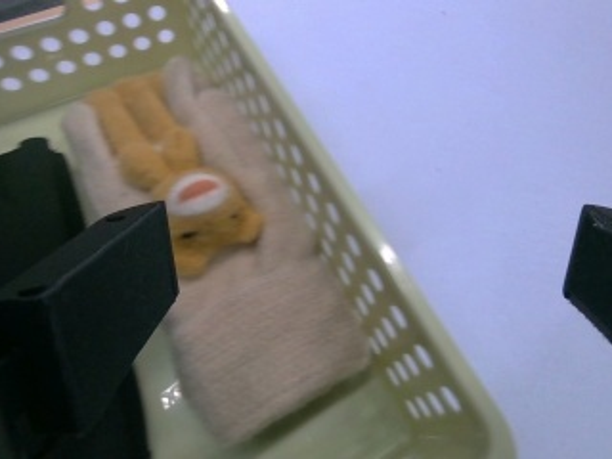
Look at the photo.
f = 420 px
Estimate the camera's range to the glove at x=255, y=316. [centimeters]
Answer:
Around 16.5 cm.
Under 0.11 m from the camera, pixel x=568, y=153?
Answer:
Nope.
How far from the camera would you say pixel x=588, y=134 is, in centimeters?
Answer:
About 25.7 cm from the camera.
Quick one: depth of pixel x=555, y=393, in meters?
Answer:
Depth: 0.190 m.
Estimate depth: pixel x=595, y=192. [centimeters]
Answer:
Close to 23.8 cm.
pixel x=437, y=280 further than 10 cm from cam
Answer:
Yep.
